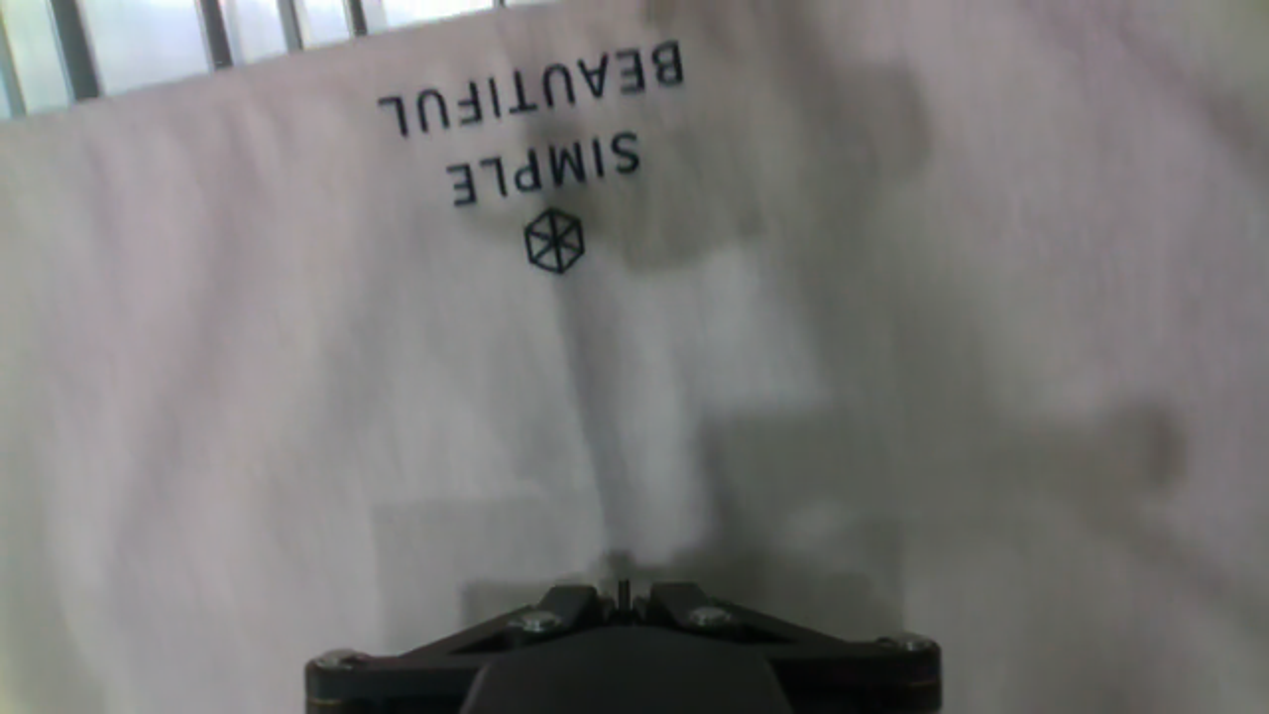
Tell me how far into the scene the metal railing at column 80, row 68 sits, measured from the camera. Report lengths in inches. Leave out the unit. 9.7
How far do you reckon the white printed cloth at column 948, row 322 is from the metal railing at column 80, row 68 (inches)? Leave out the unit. 9.9
